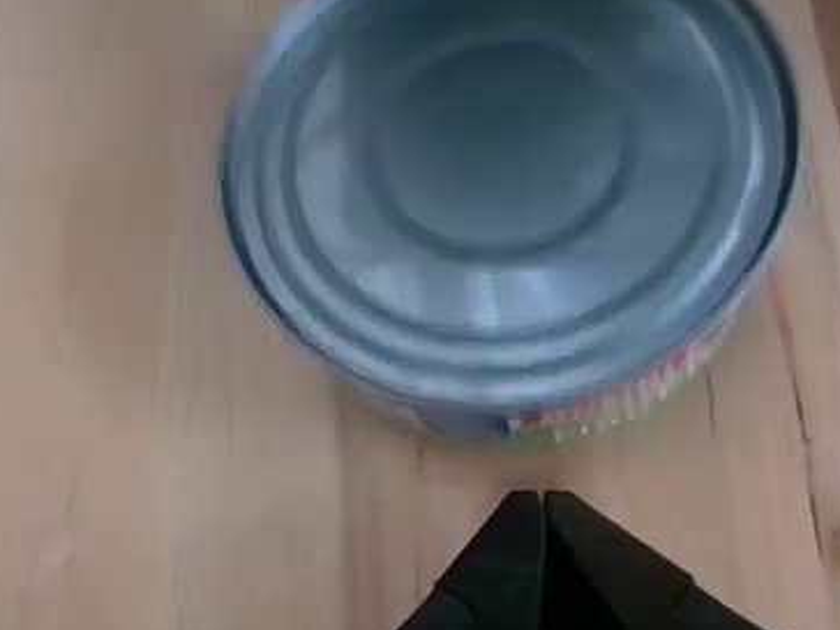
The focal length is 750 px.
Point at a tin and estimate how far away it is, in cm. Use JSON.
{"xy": [511, 188], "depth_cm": 10.7}
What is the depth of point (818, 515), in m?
0.12
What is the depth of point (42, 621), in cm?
12.8
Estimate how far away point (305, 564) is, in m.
0.13
